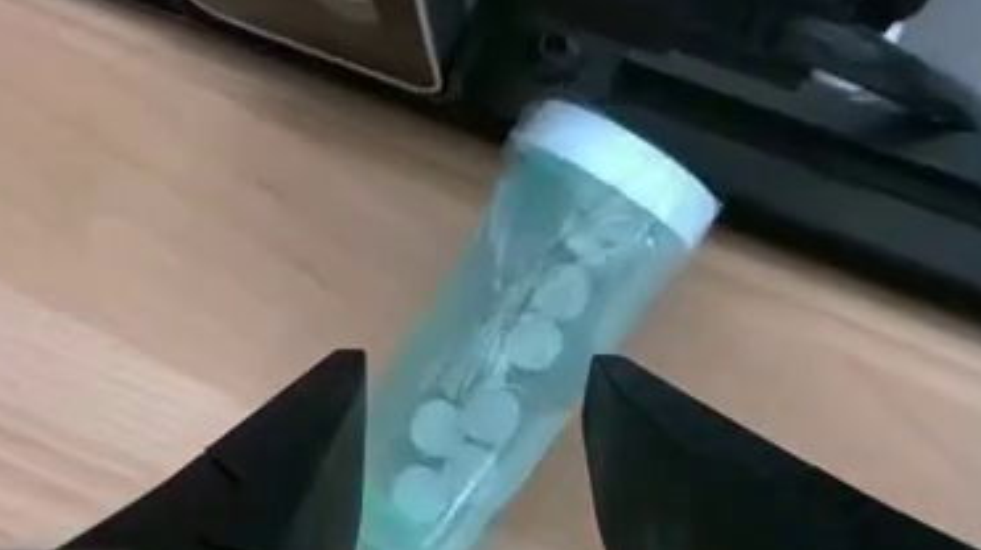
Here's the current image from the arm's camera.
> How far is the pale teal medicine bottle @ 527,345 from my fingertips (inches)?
0.4 in
